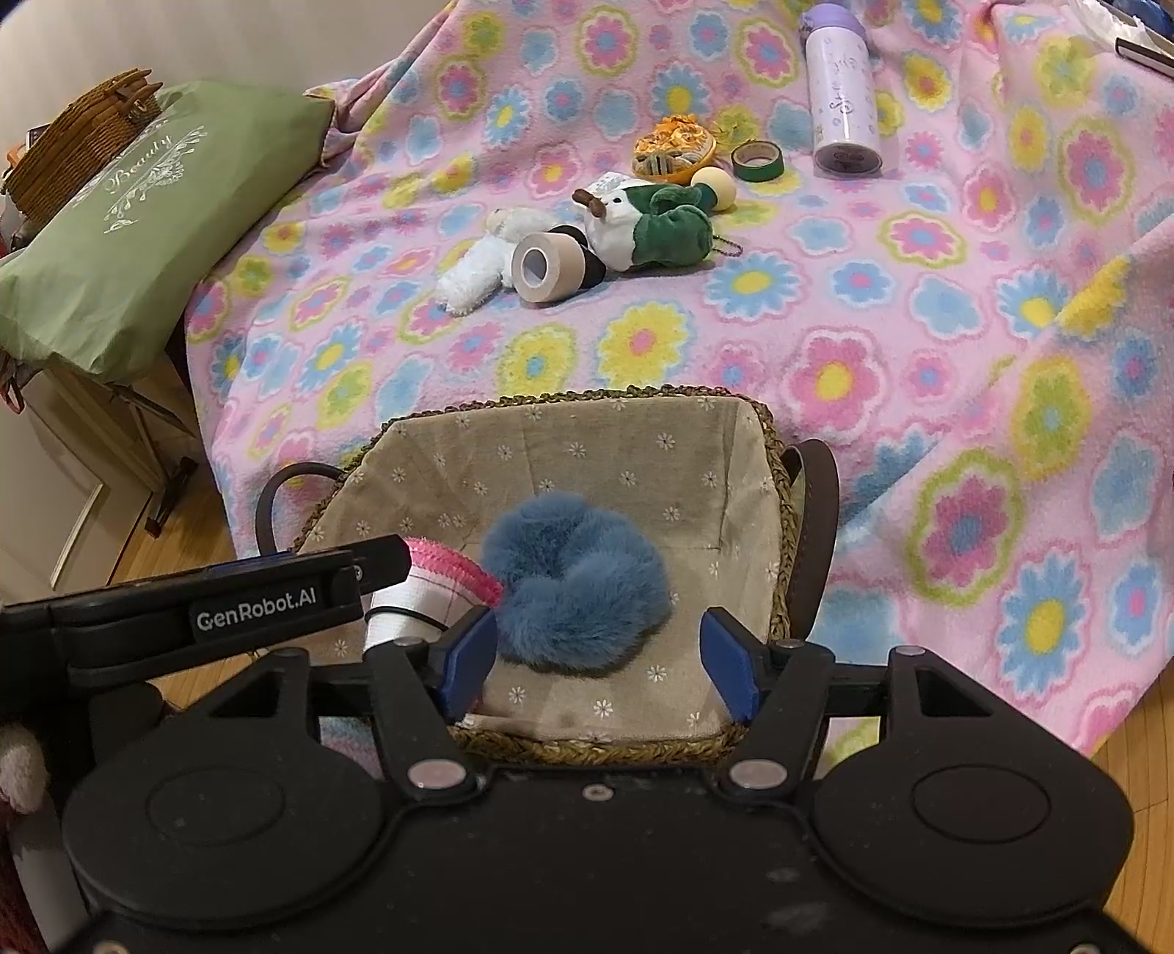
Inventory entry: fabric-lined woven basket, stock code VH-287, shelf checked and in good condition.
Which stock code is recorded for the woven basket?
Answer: The recorded stock code is VH-287.
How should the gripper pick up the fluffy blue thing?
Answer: Gently, with a light squeeze.
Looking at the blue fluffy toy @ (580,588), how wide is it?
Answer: 8.4 cm
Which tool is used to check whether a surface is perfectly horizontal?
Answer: A spirit level.
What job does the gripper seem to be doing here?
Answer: It seems to be putting small items into a basket or taking them out.
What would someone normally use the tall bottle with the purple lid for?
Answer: It is normally used for carrying a drink.
